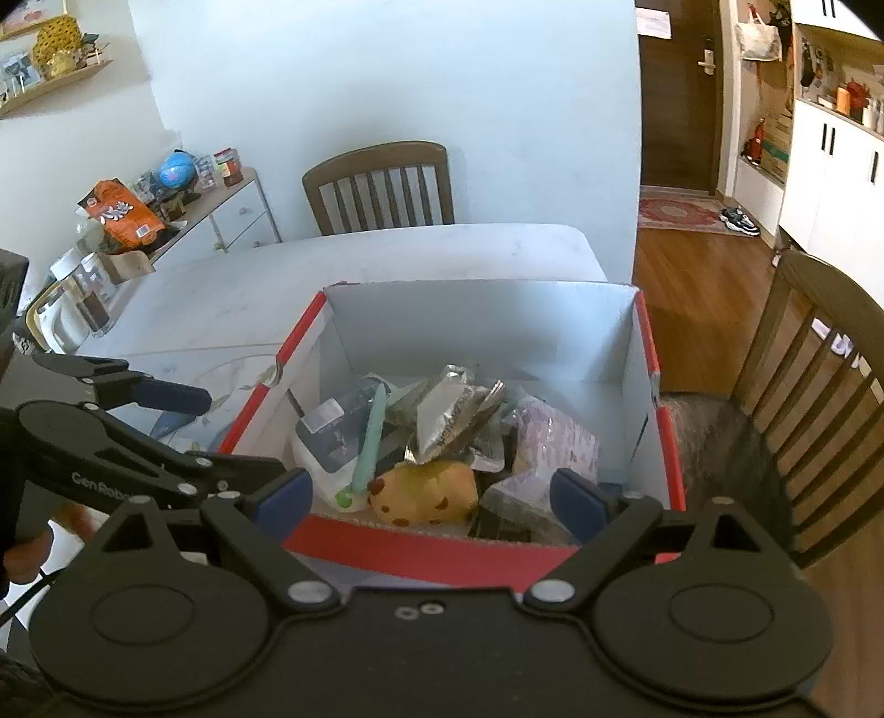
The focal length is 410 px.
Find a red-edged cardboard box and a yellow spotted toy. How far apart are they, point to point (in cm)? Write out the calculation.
Red-edged cardboard box: pixel (643, 353), depth ≈ 25.9 cm
Yellow spotted toy: pixel (426, 491), depth ≈ 27.2 cm
Offset in the image plane ≈ 17.8 cm
Depth offset = 27.2 - 25.9 = 1.3 cm
Distance = sqrt(offset in the image plane^2 + depth offset^2) = sqrt(17.8^2 + 1.3^2) = 17.8 cm
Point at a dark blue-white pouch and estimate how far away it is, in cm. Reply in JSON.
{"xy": [325, 442], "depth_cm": 29.7}
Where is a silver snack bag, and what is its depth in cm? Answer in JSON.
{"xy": [447, 414], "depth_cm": 28.6}
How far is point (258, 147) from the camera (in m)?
1.175
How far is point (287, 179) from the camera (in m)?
1.261
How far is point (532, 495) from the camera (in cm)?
23.5
